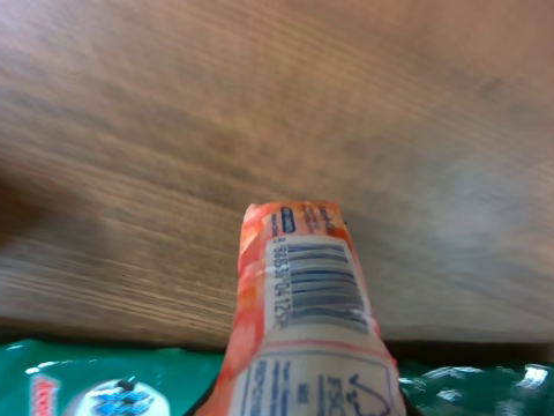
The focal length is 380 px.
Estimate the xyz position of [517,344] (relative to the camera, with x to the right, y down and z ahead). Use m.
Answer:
(0.117, 0.067, 0.172)

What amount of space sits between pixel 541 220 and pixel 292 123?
0.384ft

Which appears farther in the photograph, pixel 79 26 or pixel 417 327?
pixel 417 327

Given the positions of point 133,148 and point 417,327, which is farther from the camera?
point 417,327

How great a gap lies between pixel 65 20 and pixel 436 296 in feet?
0.56

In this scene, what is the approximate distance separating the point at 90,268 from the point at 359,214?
0.10m

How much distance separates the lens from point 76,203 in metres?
0.13

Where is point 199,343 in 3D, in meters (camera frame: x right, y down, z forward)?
(-0.031, 0.055, 0.154)

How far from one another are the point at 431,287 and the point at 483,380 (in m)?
0.05

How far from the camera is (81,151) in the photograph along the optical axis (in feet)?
0.42

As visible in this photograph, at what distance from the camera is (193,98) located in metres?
0.13

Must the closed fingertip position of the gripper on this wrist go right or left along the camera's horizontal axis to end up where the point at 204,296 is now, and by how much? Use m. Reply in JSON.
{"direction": "left", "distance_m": 0.035}

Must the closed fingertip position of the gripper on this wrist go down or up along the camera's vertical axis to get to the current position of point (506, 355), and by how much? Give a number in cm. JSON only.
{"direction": "down", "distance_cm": 3.8}

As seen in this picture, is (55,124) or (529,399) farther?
(529,399)

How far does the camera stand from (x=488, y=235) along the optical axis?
0.500 feet

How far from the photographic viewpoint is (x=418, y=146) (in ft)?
0.45

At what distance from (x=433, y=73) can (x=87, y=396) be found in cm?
17.1

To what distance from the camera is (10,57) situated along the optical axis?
0.12 metres

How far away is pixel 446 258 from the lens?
6.05 inches

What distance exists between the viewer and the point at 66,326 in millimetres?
147

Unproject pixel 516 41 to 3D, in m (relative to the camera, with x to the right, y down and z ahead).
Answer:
(0.088, -0.062, 0.130)

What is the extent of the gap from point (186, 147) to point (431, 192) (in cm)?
9.4

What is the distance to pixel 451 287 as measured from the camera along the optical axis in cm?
15.8

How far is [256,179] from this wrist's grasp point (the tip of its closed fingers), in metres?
0.06

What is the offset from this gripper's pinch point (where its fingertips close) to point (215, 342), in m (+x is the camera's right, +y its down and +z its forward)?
(-0.032, 0.021, 0.060)
